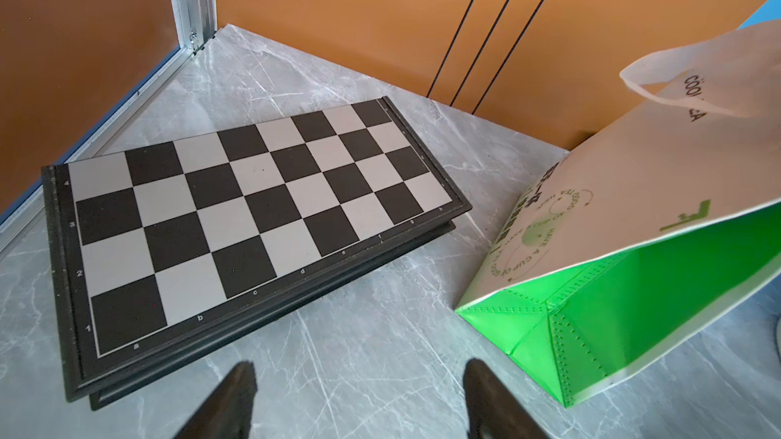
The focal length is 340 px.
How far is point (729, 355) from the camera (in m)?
0.349
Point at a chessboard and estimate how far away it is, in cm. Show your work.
Position in the image: (246, 215)
Edge pixels: (55, 295), (404, 120)
Apparent span = sqrt((404 - 55)^2 + (295 - 120)^2) = 390 px
True span ≈ 31.4 cm
Distance from the camera = focal length * true span / apparent span = 340 * 31.4 / 390 = 27.4 cm
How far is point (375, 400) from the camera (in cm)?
24.5
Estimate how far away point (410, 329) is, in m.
0.281
